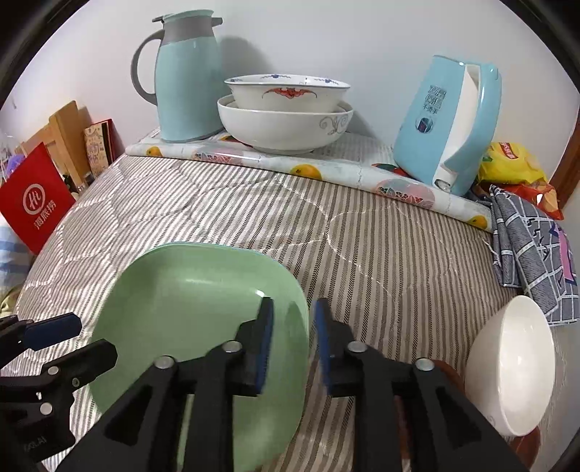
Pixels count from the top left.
How far would I have to move to get from point x=354, y=228 to point x=463, y=321 in a straight line? [centimetres]
Answer: The distance is about 15.0 cm.
40 cm: is point x=248, y=192 farther than that from the camera? Return a boolean.
Answer: false
For point x=333, y=292 and point x=446, y=174, whose distance to the camera is larger?
Answer: The more distant is point x=446, y=174.
Would you say point x=124, y=139 or point x=354, y=228 is farther from the camera?
Answer: That's point x=124, y=139.
How far does point x=463, y=321 lie from the point of view of this shot? [centimetres]
Answer: 16.2 cm from the camera.
